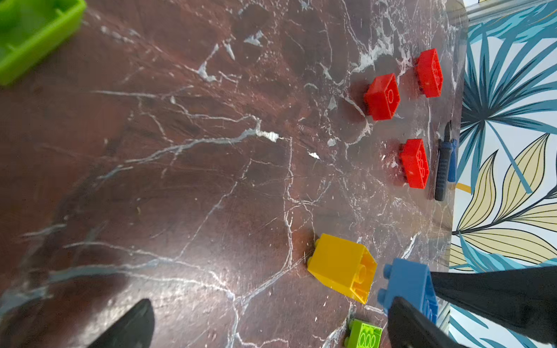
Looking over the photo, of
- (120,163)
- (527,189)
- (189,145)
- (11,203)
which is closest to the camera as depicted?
(11,203)

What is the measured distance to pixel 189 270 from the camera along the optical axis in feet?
0.418

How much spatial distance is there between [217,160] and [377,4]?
0.260 m

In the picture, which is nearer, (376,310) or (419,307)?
(419,307)

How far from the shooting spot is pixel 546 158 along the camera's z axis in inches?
22.78

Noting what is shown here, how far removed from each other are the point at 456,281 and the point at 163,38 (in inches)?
8.25

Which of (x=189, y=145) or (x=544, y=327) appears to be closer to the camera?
(x=189, y=145)

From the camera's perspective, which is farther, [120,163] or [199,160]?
[199,160]

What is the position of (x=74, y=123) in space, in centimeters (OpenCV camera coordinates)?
(-7.9, -1.8, 9.0)

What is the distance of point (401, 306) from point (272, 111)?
12.4cm

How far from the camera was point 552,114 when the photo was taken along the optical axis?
1.891ft

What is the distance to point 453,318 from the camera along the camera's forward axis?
68.9 cm

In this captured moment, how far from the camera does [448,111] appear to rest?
54.1 centimetres

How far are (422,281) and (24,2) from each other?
0.206m

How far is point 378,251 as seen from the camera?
309 millimetres

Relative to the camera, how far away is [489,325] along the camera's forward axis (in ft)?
2.086

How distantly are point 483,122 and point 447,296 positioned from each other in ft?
2.279

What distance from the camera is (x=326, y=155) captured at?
0.699 ft

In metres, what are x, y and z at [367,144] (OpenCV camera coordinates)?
(0.098, -0.031, 0.269)

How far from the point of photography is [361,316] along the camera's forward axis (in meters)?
0.286

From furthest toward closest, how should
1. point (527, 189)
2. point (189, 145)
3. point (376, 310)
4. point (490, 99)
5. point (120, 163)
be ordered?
point (490, 99) → point (527, 189) → point (376, 310) → point (189, 145) → point (120, 163)

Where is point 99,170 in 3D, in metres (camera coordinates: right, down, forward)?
(-0.074, -0.001, 0.096)
